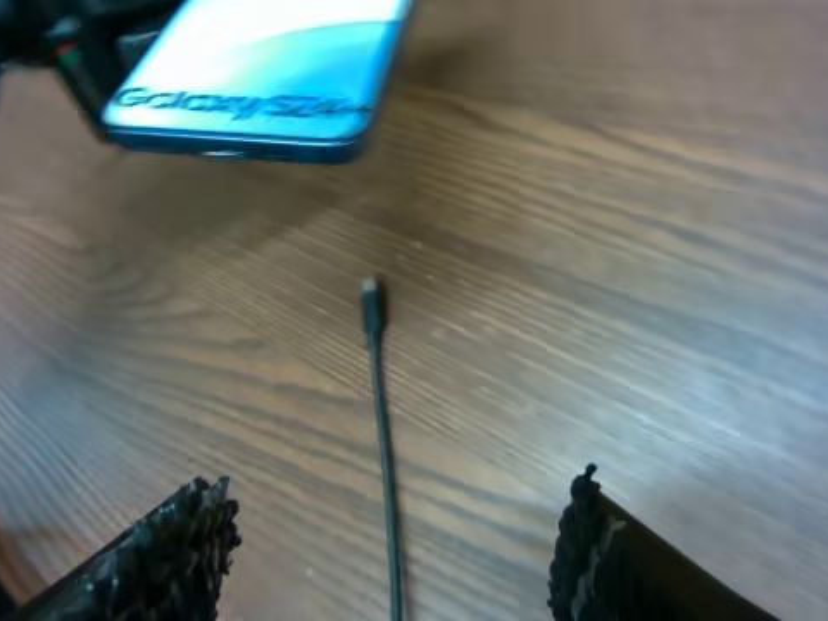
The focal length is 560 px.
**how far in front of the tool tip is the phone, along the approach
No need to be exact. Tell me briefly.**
9 centimetres along the approach axis.

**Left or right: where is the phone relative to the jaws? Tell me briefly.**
Left!

